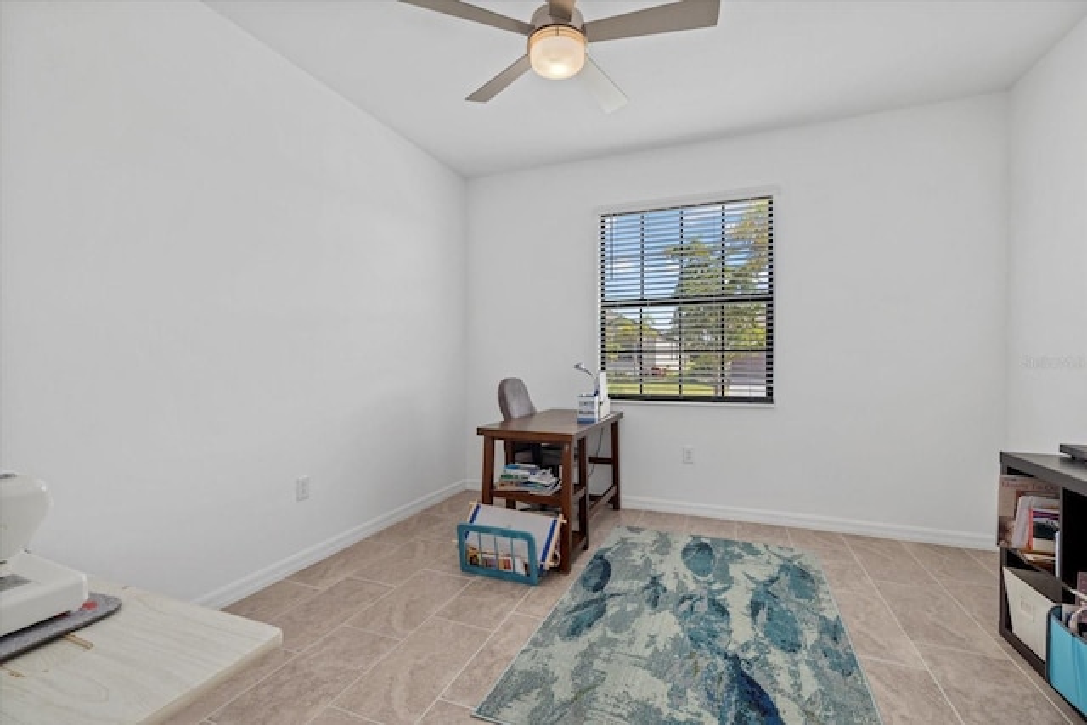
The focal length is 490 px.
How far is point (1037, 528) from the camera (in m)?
1.82
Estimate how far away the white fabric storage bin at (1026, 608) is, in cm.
176.2
